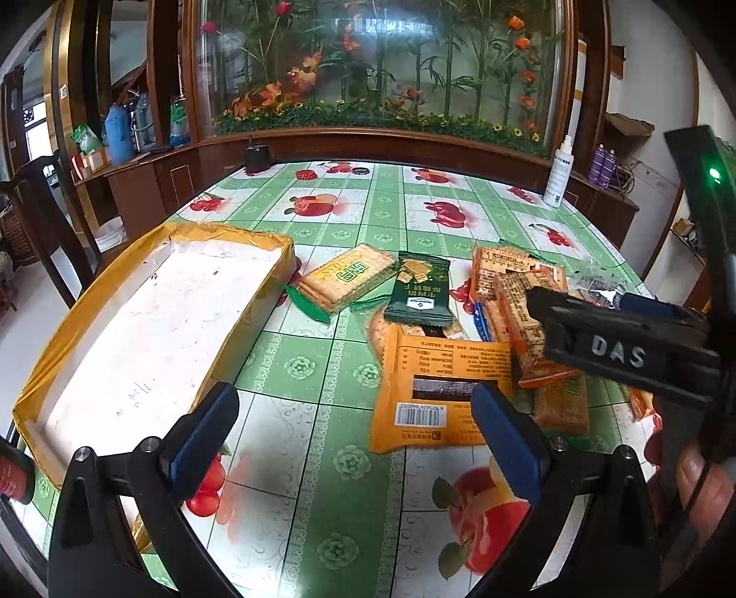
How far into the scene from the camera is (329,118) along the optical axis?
1080mm

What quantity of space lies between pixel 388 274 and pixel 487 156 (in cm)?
117.3

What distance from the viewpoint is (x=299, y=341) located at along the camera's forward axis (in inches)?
8.74

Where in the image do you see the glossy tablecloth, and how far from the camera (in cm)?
[322,368], 20.4 cm

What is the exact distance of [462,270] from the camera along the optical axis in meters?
0.30

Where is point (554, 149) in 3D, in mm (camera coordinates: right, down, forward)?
(994, -752, 987)

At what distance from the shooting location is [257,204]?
0.42m

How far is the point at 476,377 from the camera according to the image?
0.16m

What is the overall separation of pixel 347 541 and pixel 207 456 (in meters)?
0.10

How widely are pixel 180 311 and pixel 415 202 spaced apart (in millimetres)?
372

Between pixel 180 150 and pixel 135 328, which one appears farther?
pixel 180 150

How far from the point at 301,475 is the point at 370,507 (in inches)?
1.77

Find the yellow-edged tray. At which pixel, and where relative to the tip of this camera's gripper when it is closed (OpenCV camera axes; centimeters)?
(152,322), offset (-19.5, -1.5, 9.4)

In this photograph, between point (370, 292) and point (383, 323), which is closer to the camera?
point (383, 323)

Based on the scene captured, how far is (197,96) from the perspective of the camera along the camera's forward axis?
953 millimetres

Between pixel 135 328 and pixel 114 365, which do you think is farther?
pixel 135 328

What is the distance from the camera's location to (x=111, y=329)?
8.38 inches

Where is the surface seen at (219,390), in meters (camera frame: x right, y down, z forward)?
(-0.051, 0.033, 0.095)

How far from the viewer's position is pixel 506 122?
3.319 feet
